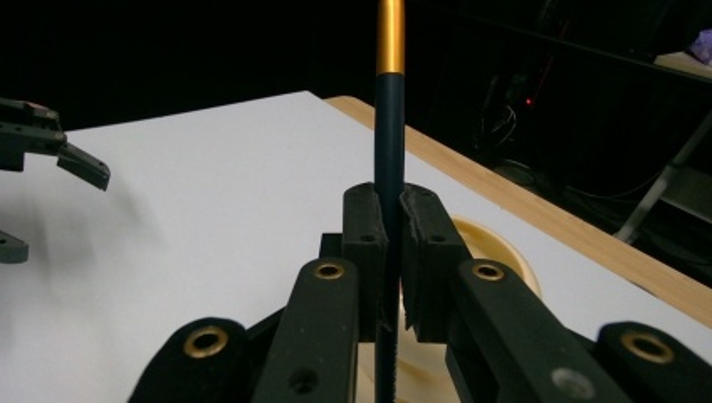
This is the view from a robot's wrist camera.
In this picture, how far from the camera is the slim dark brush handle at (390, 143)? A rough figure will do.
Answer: 4 in.
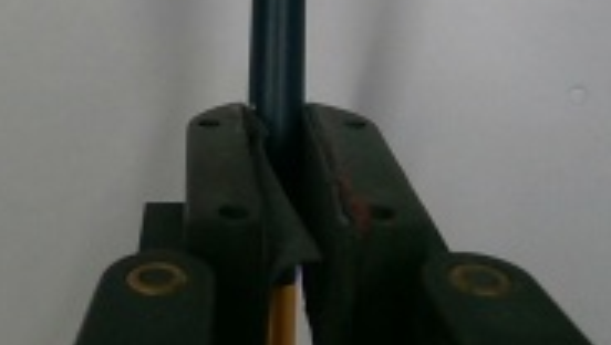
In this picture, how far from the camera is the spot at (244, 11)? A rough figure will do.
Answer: 6 in.
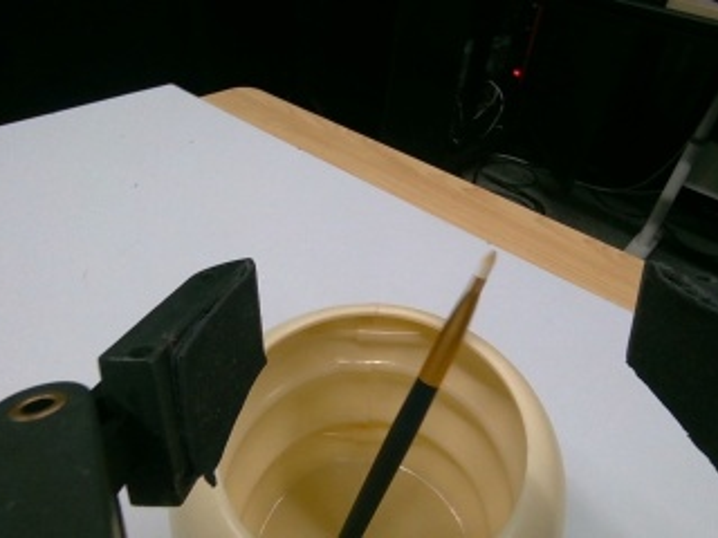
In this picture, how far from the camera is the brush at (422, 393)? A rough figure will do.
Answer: 6 in.
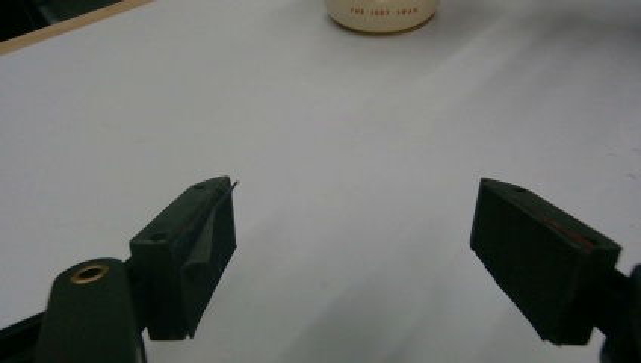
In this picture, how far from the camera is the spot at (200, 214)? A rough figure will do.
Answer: 3 in.
